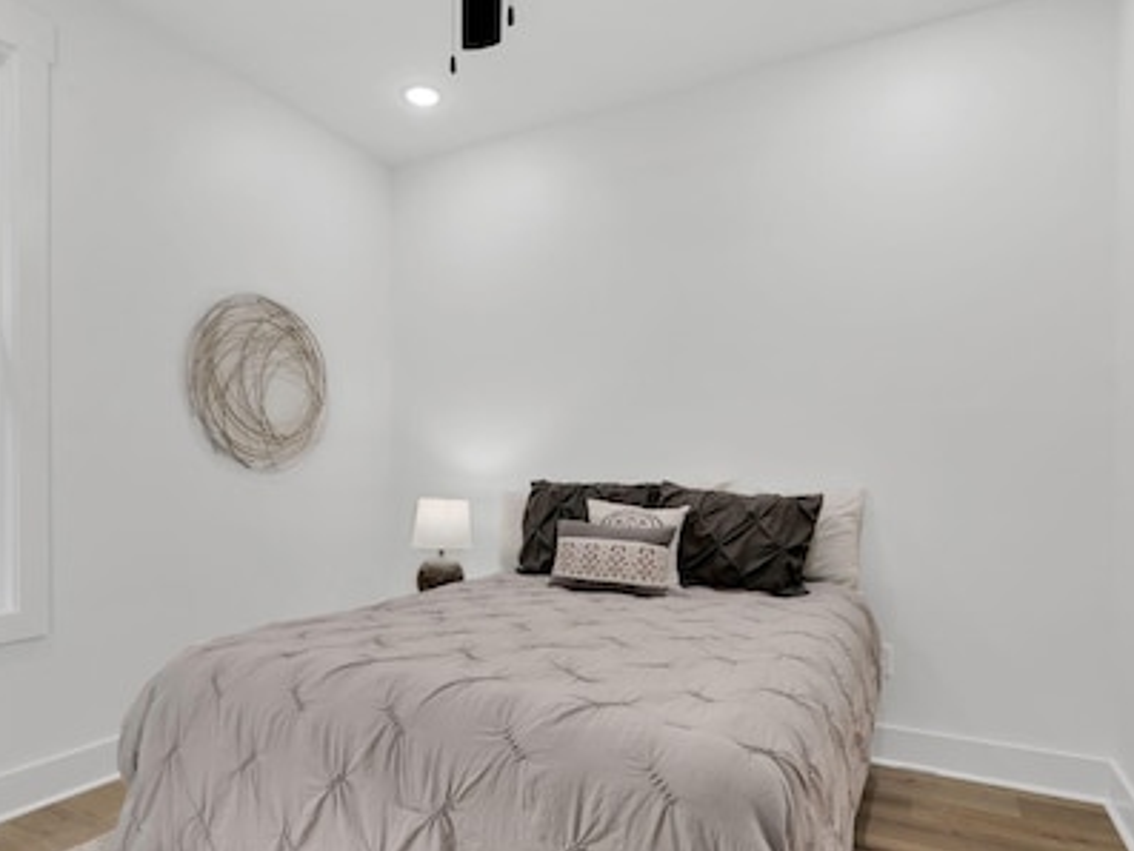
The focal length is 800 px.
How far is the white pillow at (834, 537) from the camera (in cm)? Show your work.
Opposite edges: (839, 492), (832, 583)
Real size ≈ 34.6 cm
Size in the image = √((839 − 832)² + (583 − 492)²) = 91 px
Distance from the camera = focal length × real size / size in the image = 800 × 34.6 / 91 = 304.2 cm
